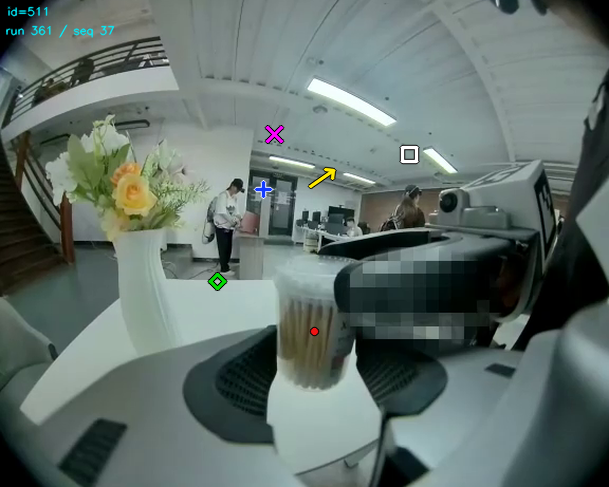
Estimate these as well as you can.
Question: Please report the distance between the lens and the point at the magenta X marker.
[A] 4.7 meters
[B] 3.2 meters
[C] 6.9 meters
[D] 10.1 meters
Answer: B

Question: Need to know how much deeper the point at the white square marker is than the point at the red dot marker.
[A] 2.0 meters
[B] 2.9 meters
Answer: B

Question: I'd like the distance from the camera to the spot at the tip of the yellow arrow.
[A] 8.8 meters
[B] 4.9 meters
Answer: B

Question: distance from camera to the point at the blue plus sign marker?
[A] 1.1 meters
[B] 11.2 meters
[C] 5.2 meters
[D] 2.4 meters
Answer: C

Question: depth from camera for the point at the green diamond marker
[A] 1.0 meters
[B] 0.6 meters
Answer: B

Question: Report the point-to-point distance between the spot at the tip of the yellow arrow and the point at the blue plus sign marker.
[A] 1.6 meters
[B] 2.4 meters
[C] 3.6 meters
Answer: B

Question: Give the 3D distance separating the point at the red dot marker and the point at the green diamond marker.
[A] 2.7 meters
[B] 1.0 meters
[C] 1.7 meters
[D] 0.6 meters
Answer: D

